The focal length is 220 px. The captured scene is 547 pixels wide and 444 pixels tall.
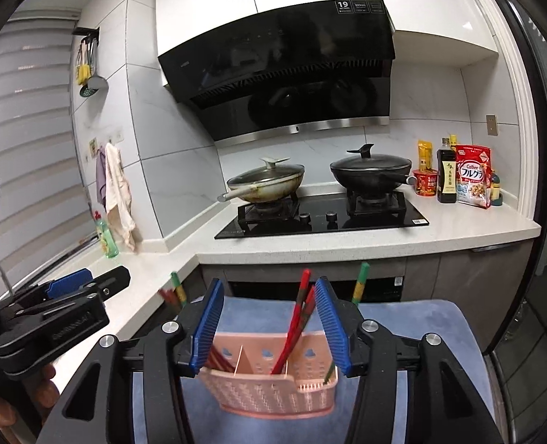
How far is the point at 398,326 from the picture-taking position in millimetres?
367

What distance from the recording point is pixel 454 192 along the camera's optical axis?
2.292 feet

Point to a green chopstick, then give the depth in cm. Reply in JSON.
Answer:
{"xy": [359, 282], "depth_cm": 22.0}

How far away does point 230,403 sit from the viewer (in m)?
0.25

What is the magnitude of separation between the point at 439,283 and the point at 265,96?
0.99 metres

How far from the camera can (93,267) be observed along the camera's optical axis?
0.76 meters

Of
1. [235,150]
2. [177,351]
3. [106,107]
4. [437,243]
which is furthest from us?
[235,150]

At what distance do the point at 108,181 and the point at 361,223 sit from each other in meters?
0.93

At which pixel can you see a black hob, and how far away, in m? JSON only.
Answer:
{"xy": [322, 220], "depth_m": 0.788}

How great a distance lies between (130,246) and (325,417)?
0.91m

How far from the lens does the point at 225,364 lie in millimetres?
275

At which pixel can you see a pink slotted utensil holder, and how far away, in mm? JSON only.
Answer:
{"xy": [275, 392], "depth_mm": 211}

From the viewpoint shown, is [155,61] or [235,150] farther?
[235,150]

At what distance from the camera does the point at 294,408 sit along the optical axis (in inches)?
9.08

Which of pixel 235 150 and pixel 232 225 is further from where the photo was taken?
pixel 235 150

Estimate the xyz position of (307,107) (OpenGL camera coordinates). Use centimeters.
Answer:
(15.1, 51.0, -89.9)

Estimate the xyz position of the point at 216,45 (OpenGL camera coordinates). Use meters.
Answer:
(-0.205, 0.655, -0.618)

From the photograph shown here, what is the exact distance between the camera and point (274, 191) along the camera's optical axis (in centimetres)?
80.6

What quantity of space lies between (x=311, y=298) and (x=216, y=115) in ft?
3.27

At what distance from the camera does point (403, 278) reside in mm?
597
